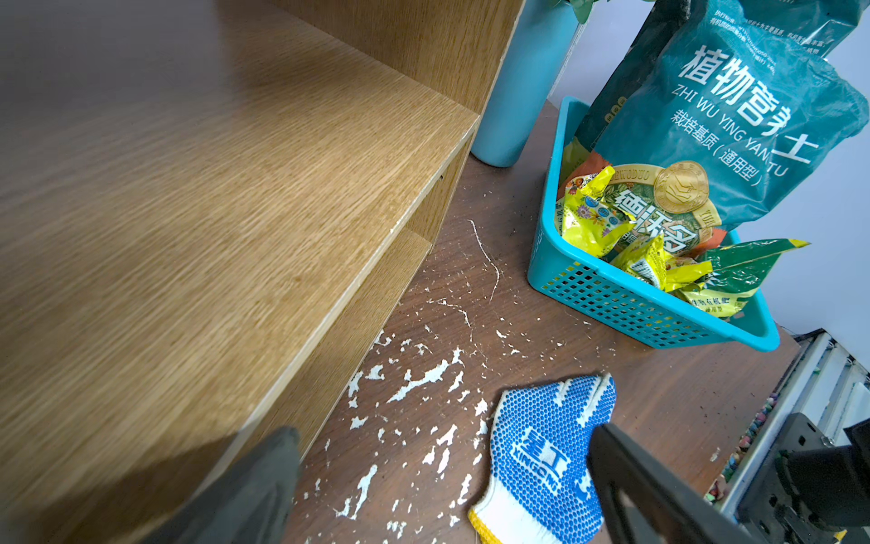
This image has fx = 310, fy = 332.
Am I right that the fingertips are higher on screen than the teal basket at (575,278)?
no
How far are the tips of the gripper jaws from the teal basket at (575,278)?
28.6 centimeters
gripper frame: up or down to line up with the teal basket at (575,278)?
down
